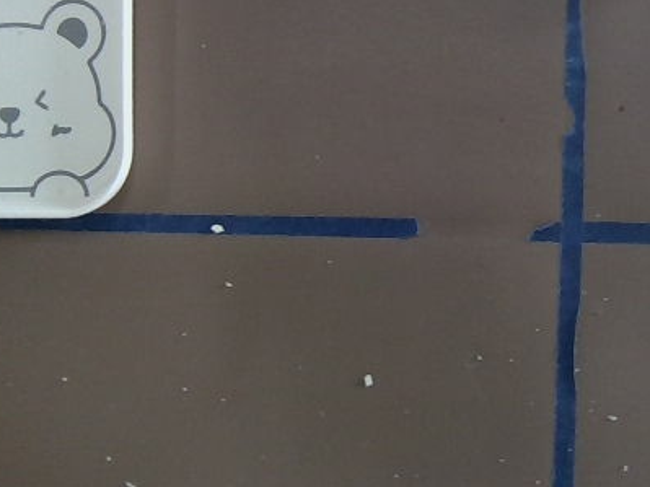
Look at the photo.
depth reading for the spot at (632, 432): 34.2 centimetres.
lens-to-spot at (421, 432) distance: 36.5 centimetres.
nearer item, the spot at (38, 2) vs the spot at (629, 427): The spot at (629, 427).
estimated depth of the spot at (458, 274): 35.7 centimetres.
